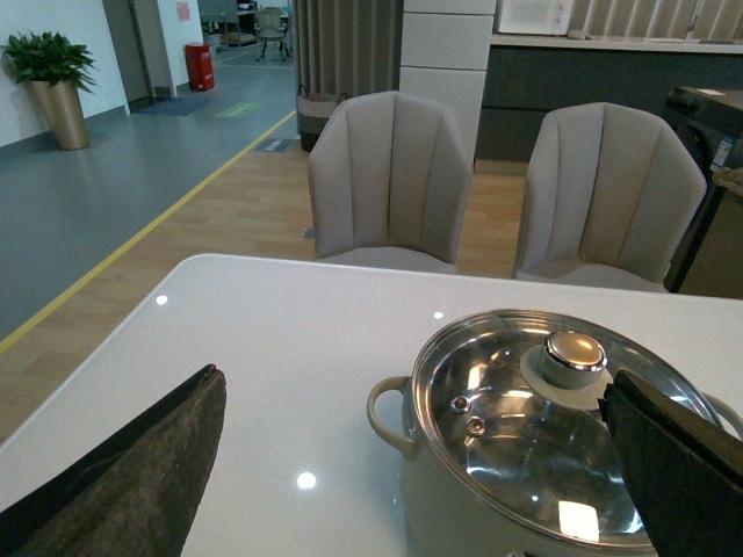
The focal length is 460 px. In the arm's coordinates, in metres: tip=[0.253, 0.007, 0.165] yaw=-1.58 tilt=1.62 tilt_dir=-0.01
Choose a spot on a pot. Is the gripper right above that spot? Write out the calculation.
Pot: pixel (453, 511)
Where the gripper would land: below the picture
Error right in the picture ~ 0.057 m
Error up in the picture ~ 0.138 m
Picture right, in the arm's axes = (cos(yaw), sin(yaw)) = (cos(-1.58), sin(-1.58)) = (-0.009, -1.000)
Picture up, in the arm's axes = (-sin(yaw), cos(yaw)) = (1.000, -0.009)
Move = error right * picture right + error up * picture up = 0.057 * (-0.009, -1.000) + 0.138 * (1.000, -0.009) = (0.137, -0.058) m
Goal = tip + move = (0.253, 0.007) + (0.137, -0.058) = (0.390, -0.051) m
Length of the move = sqrt(0.137**2 + (-0.058)**2) = 0.149 m
Lined up (within 0.02 m)? 0.149 >= 0.02, so no
